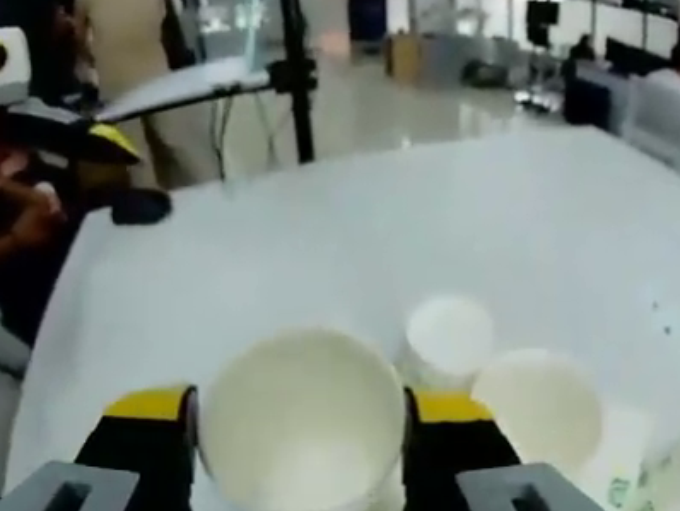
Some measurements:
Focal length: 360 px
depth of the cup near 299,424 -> 10.3 centimeters from the camera.
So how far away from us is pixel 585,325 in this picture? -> 27.9 centimeters from the camera.
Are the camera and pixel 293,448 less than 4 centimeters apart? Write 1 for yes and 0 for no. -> 0
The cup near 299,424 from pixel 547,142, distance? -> 81.1 centimeters
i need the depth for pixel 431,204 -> About 46.4 centimeters from the camera.
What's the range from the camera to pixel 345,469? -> Somewhere near 8.6 centimeters.
